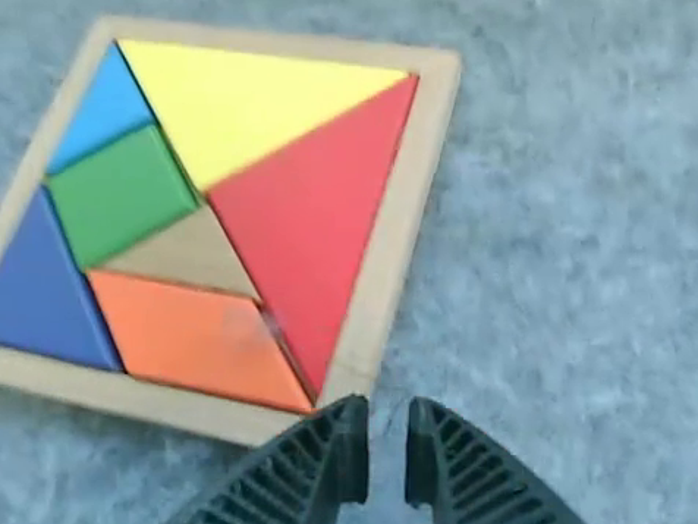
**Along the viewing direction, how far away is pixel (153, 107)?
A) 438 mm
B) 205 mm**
B) 205 mm

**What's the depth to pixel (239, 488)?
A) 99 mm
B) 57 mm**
A) 99 mm

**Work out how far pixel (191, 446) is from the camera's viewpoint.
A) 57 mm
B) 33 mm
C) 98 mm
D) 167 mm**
D) 167 mm

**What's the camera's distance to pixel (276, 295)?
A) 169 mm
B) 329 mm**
A) 169 mm

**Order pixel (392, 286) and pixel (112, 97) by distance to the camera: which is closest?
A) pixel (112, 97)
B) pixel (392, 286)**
B) pixel (392, 286)

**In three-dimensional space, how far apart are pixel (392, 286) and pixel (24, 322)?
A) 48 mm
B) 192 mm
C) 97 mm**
C) 97 mm

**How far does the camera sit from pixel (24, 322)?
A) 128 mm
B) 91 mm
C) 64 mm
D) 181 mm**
D) 181 mm

